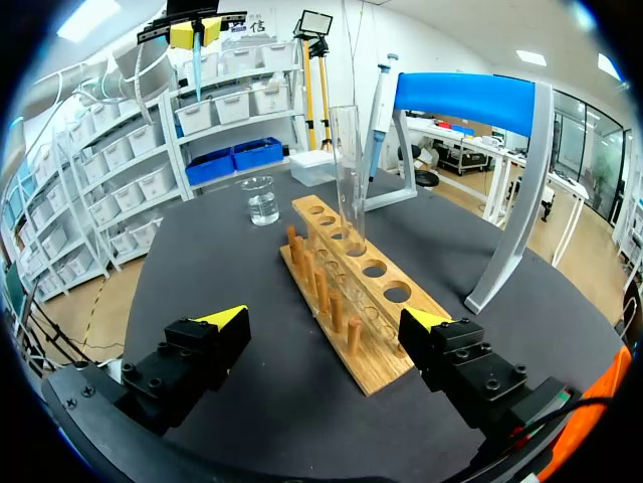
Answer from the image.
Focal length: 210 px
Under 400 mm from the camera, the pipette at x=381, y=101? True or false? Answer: true
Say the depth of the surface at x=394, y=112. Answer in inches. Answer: 13.2 in
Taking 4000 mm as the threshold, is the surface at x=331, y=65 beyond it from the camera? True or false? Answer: false
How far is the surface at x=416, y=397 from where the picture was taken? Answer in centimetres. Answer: 13.9 cm
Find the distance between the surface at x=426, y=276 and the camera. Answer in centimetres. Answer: 26.4 cm
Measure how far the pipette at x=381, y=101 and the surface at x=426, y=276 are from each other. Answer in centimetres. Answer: 27.1 cm
